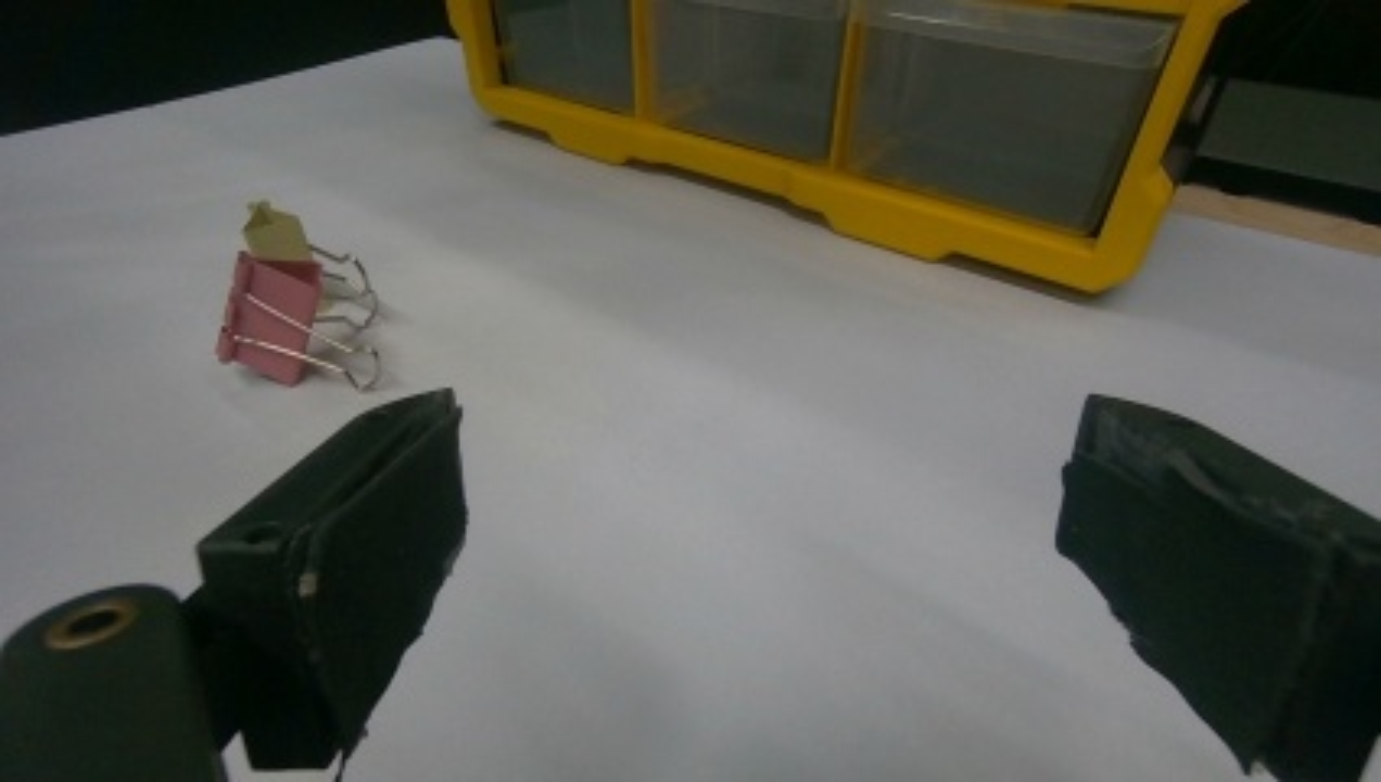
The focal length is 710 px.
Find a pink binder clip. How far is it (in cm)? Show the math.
Location: (275, 288)
Opposite edges: (295, 384), (307, 261)
Apparent size = sqrt((307 - 295)^2 + (384 - 261)^2) = 124 px
Real size ≈ 4.4 cm
Depth = focal length * real size / apparent size = 710 * 4.4 / 124 = 25.2 cm
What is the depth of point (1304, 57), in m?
1.066
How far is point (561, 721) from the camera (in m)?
0.163
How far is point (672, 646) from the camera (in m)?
0.177
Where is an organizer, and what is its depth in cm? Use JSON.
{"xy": [955, 122], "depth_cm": 29.4}
